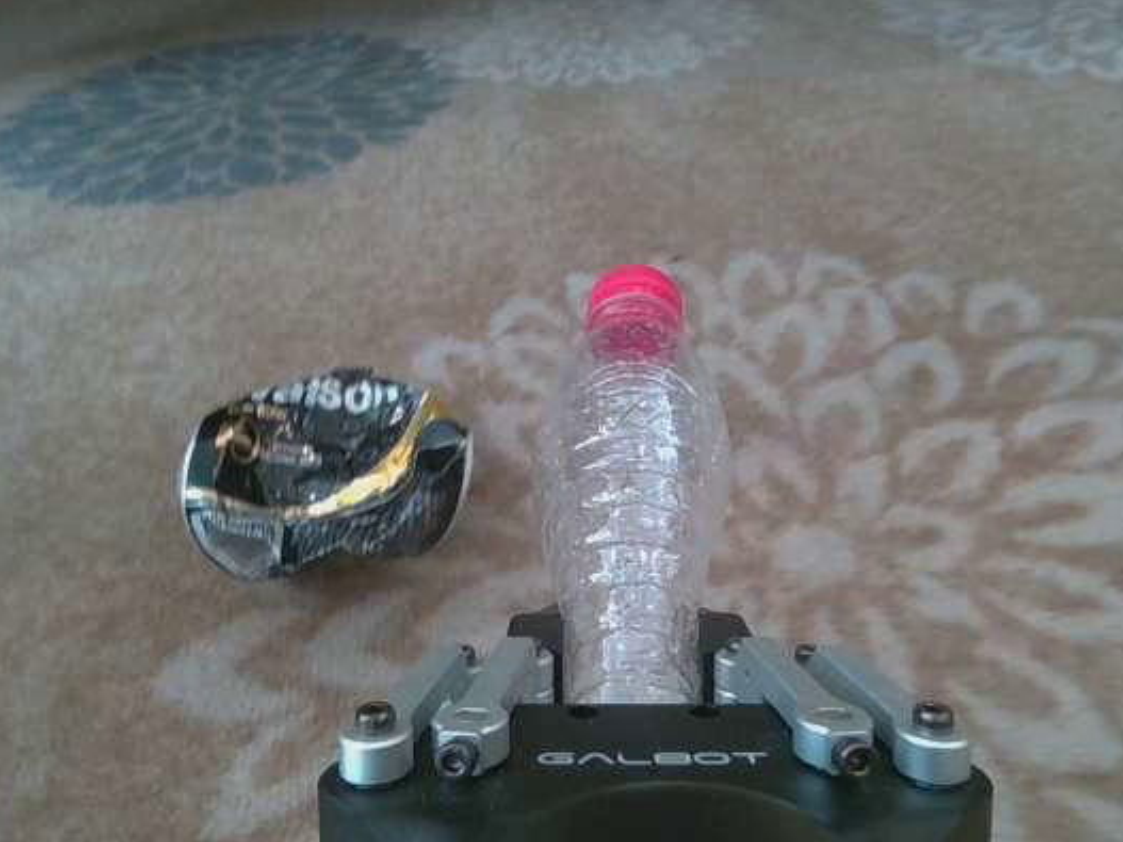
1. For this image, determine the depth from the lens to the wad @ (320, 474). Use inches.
Roughly 11.7 inches.
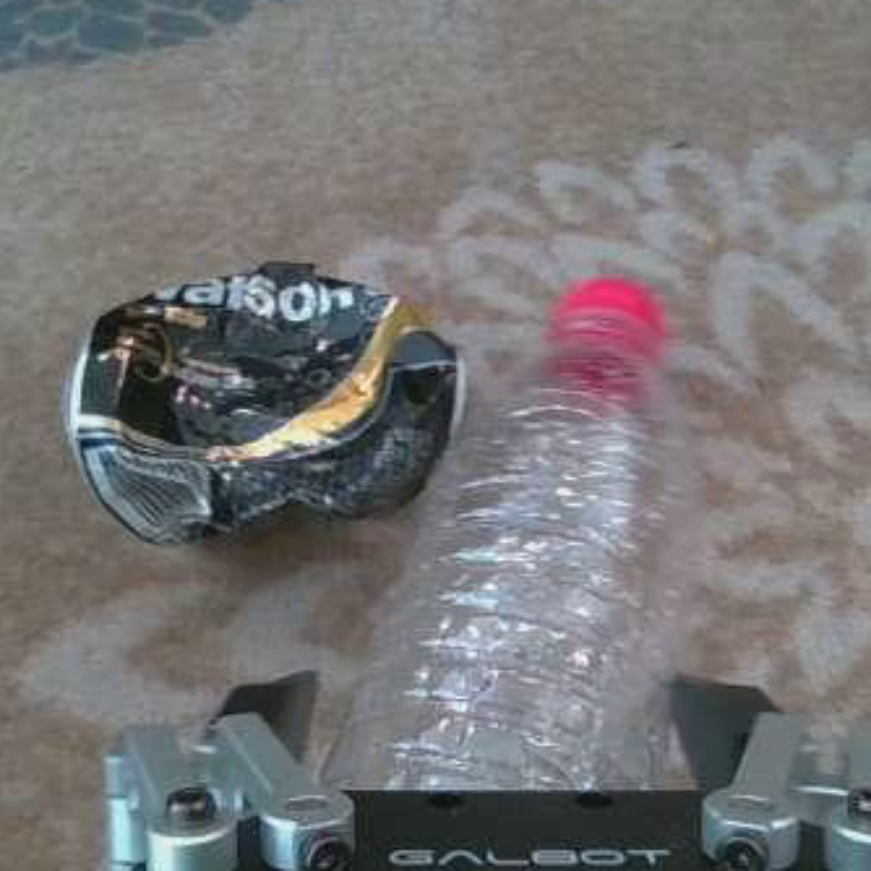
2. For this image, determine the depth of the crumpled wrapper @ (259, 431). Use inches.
Roughly 10.3 inches.
